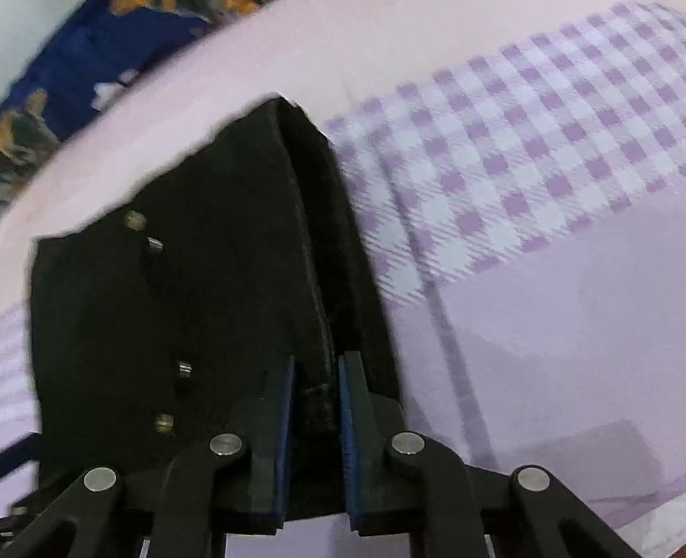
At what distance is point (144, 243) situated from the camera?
18.0 centimetres

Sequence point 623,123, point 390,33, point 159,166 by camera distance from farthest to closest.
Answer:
point 159,166 → point 390,33 → point 623,123

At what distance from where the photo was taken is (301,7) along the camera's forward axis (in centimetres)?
34.5

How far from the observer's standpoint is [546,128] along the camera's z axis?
0.195 m

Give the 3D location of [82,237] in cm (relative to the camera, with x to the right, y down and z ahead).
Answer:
(-15.7, -2.4, 21.3)

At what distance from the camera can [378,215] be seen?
0.708ft

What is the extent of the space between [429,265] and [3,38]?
0.664m

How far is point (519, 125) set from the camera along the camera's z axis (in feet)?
0.664

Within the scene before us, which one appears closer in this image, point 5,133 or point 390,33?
point 390,33

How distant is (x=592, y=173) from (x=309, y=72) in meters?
0.218

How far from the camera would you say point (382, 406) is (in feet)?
0.291

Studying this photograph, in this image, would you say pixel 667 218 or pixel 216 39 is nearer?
pixel 667 218

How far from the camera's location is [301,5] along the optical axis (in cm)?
34.6

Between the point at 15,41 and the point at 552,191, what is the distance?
0.688 meters

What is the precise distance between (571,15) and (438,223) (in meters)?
0.199

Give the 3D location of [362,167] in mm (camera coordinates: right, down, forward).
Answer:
(12, -64, 233)

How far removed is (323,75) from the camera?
0.281 meters

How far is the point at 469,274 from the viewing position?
7.18 inches

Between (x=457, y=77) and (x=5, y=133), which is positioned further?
(x=5, y=133)

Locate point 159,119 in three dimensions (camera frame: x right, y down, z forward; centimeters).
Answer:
(-17.8, -15.4, 35.4)

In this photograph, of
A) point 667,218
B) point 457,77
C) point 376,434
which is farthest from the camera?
point 457,77

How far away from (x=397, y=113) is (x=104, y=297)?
0.199m

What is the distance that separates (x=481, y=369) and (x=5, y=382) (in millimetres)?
420
